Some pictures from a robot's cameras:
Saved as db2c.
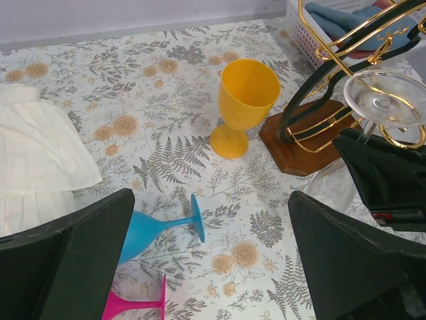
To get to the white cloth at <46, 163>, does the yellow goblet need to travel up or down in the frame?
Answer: down
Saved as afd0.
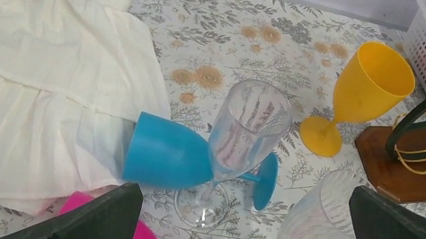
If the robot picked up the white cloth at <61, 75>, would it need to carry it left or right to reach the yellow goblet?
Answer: right
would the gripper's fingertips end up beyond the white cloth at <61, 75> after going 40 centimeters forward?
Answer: yes
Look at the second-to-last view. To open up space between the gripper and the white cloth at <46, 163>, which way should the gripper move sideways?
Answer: right
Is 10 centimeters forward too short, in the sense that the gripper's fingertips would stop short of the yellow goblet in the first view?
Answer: yes
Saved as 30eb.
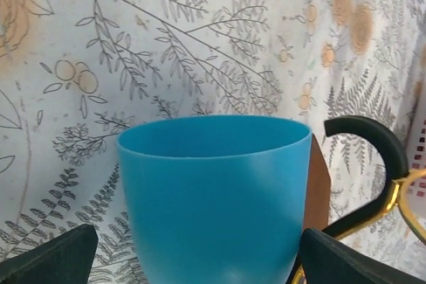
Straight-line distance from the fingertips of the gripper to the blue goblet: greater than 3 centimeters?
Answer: yes
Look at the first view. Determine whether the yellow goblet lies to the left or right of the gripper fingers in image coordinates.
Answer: right
